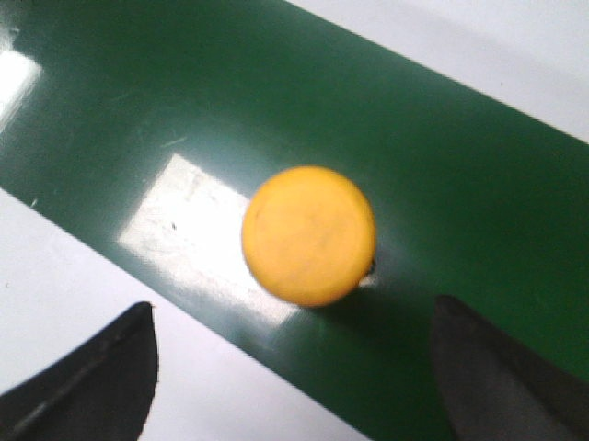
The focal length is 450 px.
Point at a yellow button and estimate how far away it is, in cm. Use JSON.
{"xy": [309, 229], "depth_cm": 11.6}
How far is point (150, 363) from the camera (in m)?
0.107
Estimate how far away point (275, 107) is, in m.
0.211
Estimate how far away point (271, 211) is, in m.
0.118
